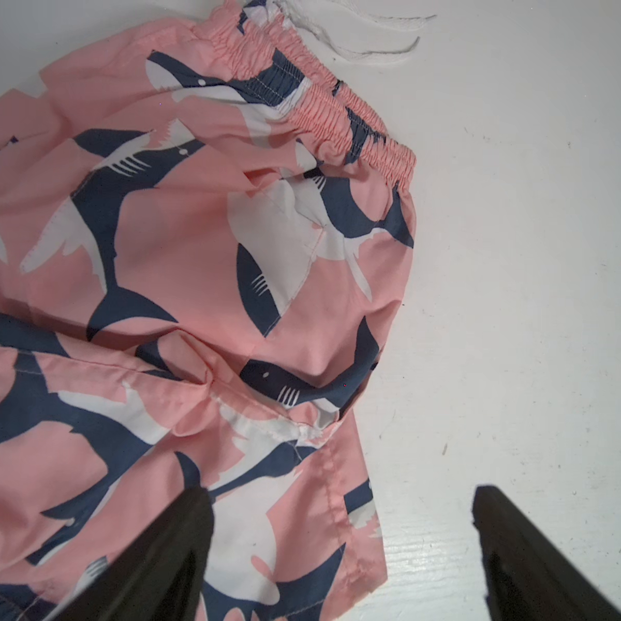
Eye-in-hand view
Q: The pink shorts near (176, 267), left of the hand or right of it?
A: The pink shorts near (176, 267)? left.
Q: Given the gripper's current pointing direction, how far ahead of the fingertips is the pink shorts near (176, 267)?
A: Around 104 mm forward.
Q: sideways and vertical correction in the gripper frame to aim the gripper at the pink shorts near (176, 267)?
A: The gripper should go 86 mm left and 24 mm up.
